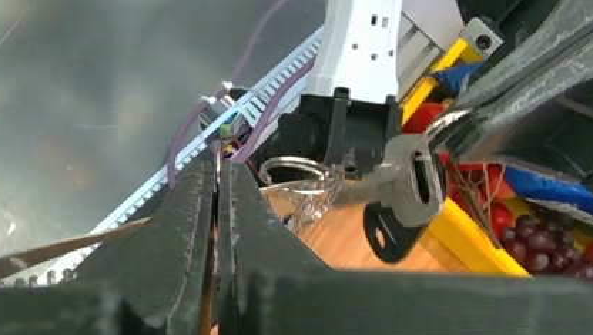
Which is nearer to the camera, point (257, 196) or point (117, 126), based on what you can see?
point (257, 196)

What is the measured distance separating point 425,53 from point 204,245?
739 mm

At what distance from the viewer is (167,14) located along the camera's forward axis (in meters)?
0.638

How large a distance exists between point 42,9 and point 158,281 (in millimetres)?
571

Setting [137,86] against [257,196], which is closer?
[257,196]

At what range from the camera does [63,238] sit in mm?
497

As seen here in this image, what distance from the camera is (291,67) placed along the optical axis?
688 millimetres

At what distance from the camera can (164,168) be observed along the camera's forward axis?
0.567m

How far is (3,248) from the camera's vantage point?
473 mm

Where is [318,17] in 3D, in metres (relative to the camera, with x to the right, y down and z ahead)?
(0.025, -0.183, 0.742)

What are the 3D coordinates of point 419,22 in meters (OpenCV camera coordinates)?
(0.157, -0.190, 0.806)

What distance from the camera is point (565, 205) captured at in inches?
27.20

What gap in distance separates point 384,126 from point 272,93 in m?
0.185

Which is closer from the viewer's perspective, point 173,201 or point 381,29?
point 173,201

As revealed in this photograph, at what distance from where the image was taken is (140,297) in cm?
7.4

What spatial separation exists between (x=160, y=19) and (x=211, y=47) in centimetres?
6.3

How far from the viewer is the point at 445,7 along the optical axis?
772mm

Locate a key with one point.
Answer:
(388, 230)
